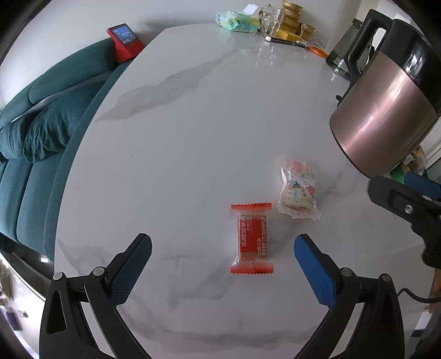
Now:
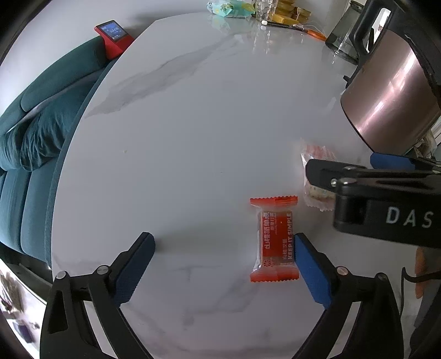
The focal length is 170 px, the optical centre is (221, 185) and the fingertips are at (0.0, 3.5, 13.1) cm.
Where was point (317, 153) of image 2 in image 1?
[296, 168]
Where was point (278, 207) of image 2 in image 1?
[254, 212]
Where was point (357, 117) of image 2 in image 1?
[344, 136]
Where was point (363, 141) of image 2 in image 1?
[348, 159]
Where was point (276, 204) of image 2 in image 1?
[253, 210]
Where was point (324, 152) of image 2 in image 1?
[304, 168]
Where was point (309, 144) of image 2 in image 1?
[290, 159]
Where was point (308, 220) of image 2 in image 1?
[280, 225]
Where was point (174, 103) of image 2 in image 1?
[177, 117]
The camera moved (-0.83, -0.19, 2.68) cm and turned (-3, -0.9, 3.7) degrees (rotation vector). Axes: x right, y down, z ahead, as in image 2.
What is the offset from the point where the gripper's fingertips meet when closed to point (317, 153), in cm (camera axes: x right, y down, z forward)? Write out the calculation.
Match in image 1: (296, 168)
Lens distortion: too large to triangulate
Depth ~ 13.6 cm
Right of the camera ~ 8.9 cm
Down from the camera ~ -3.0 cm
From the fingertips = (right, down, depth) - fingertips = (8.9, -3.0, 13.6) - (0.0, 3.5, 13.1) = (8.9, -6.5, 0.5) cm
Between the fingers? no
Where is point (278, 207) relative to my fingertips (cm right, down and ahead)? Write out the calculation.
Match in image 1: (254, 212)
Lens distortion: too large to triangulate
Depth ~ 11.1 cm
Right of the camera ~ 3.9 cm
Down from the camera ~ 1.5 cm
From the fingertips = (right, down, depth) - fingertips = (3.9, 1.5, 11.1) - (0.0, 3.5, 13.1) = (3.9, -2.0, -2.0) cm
Between the fingers? no
